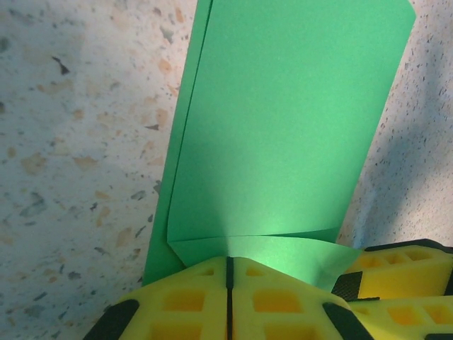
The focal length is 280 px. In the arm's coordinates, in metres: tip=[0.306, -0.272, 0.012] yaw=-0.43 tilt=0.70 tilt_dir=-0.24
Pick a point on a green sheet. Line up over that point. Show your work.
Green sheet: pixel (287, 79)
Going straight down, the gripper lands at: (225, 267)
Error right in the image: about 0.024 m
Error up in the image: about 0.061 m
Image right, in the arm's axes = (cos(yaw), sin(yaw)) = (cos(-0.43), sin(-0.43)) = (0.909, -0.417)
Image up, in the arm's axes = (-sin(yaw), cos(yaw)) = (0.417, 0.909)
Move = error right * image right + error up * image up = 0.024 * (0.909, -0.417) + 0.061 * (0.417, 0.909) = (0.047, 0.045) m
Target = tip + move = (0.306, -0.272) + (0.047, 0.045) = (0.353, -0.227) m
Length of the move = sqrt(0.047^2 + 0.045^2) = 0.065 m
Lined up before moving (within 0.02 m)? 0.065 >= 0.02, so no
